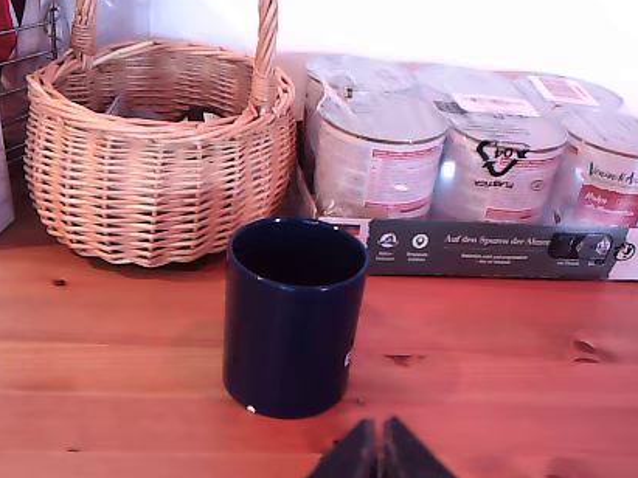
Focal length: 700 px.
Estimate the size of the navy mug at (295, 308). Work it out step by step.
Physical size ≈ 12.3 cm
Opposite edges: (292, 418), (299, 218)
Size in the image = √((299 - 292)² + (418 - 218)²) = 200 px
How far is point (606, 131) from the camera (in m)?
0.581
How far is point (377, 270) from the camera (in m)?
0.572
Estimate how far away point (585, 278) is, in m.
0.610
